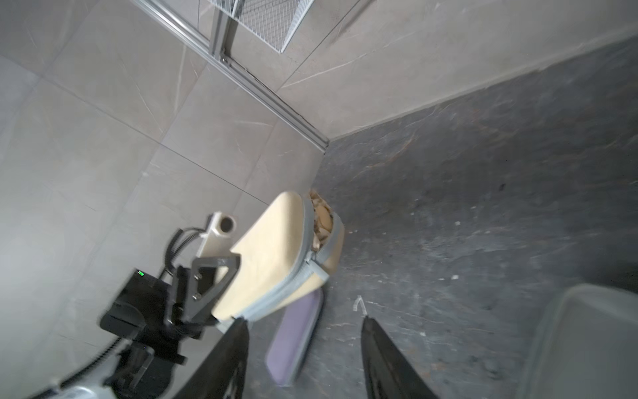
camera to point 47,179 distance pls
Answer in cm. Reply in plain English.
Answer:
Roughly 51.6 cm from the viewpoint.
Which is further into the scene, point 498,246 or point 356,109? Reply in plain English.
Answer:
That's point 356,109.
From this vantage point, how far off is point 351,38, in cm? Reply in plain English.
Answer:
Depth: 42.4 cm.
Compare the depth of point 348,246 and point 83,301; which is closer to the camera? Reply in plain English.
Answer:
Point 348,246 is nearer.
